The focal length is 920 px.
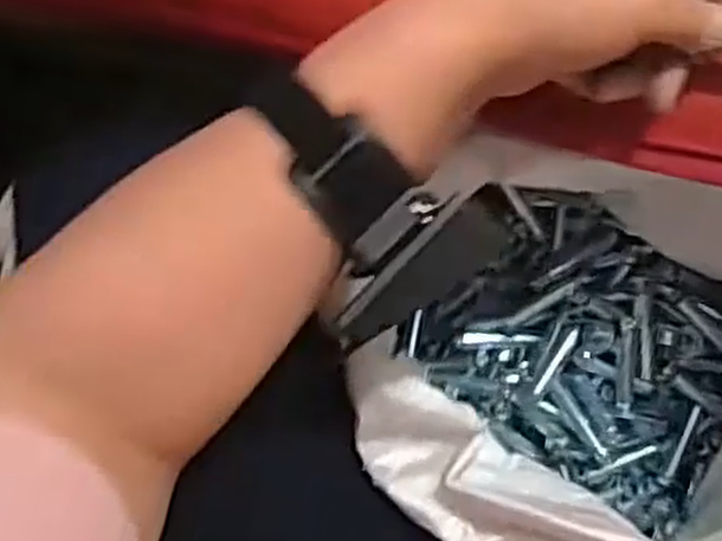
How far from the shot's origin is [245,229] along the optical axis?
12.87 inches

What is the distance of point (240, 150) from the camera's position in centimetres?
33.1

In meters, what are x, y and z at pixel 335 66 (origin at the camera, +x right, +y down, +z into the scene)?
(-0.008, -0.073, 0.334)

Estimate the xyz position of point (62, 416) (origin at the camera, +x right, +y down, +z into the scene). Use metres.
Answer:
(-0.091, 0.045, 0.309)

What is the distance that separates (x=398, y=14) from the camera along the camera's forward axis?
0.337 meters

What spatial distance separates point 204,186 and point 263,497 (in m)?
0.164

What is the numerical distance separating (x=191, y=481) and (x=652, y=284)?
11.56 inches

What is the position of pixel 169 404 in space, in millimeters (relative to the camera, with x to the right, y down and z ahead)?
(-62, 45, 327)

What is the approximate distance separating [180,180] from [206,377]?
0.224 feet

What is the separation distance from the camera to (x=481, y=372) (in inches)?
23.19

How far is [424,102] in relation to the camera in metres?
0.334

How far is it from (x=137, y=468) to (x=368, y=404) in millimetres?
134

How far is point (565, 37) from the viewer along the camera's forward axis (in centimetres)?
33.2

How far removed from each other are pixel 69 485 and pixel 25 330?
0.168ft

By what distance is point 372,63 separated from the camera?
0.333 m

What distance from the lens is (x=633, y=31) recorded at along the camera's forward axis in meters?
0.333

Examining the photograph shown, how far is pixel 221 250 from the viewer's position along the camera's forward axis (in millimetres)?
327

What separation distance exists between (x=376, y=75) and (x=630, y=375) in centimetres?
29.4
